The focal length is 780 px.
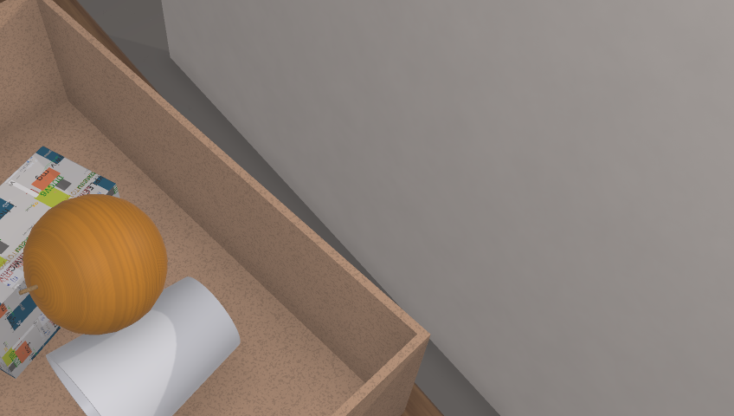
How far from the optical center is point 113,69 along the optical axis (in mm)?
558

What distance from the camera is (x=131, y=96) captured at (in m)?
0.56

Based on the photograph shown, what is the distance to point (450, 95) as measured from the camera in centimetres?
96.3

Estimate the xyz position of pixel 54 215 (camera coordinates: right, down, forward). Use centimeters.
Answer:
(-17.7, 0.4, 44.4)

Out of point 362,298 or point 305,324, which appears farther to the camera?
point 305,324

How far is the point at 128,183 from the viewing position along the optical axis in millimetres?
636

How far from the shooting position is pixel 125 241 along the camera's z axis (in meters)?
0.44

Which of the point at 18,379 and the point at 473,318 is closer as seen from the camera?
the point at 18,379

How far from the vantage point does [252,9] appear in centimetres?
127.4

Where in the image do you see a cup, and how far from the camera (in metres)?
(150,356), 0.471 metres

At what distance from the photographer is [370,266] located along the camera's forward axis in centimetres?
140.9

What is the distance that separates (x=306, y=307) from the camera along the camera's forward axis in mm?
551

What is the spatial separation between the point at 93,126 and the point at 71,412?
254 mm

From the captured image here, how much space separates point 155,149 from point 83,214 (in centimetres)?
15.9

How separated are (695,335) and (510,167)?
27.8 cm

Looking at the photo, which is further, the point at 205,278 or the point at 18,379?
the point at 205,278

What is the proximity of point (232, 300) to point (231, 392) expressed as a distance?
2.84 inches

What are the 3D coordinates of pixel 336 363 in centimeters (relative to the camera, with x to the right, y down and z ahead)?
(-2.2, 11.1, 56.0)
